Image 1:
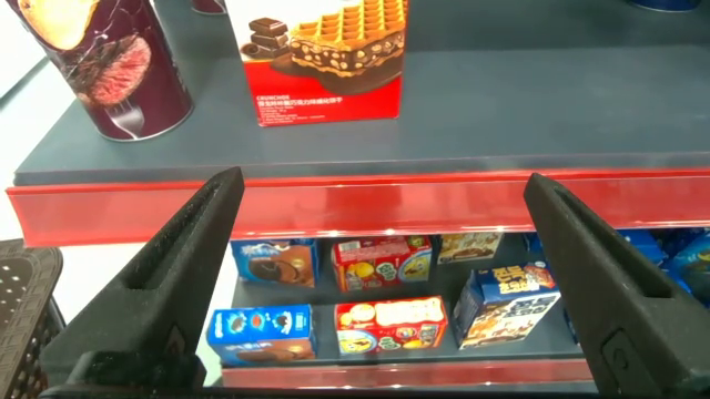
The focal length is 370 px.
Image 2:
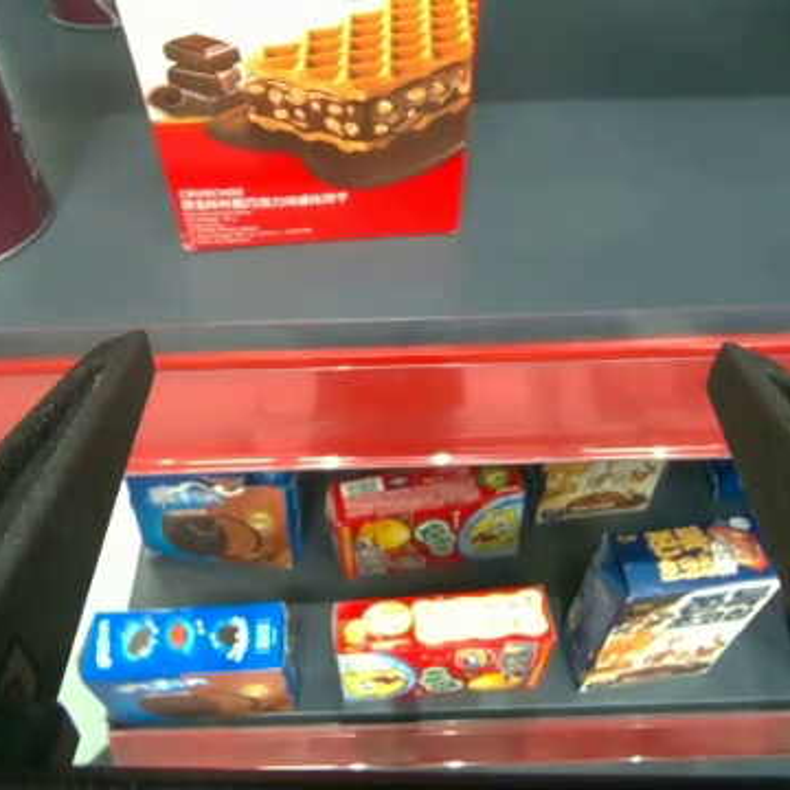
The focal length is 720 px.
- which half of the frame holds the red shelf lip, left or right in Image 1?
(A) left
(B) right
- B
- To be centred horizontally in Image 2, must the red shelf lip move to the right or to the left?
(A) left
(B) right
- A
